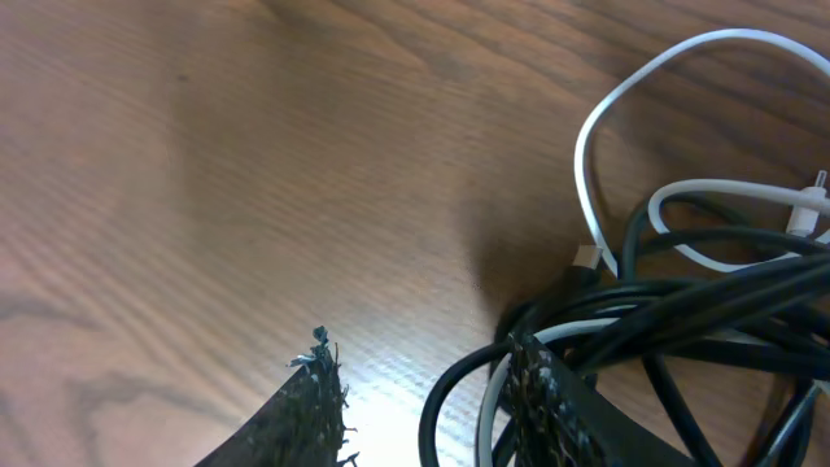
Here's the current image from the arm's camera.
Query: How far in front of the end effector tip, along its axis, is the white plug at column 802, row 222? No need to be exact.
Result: About 7 cm
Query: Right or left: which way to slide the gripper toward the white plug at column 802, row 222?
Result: Right
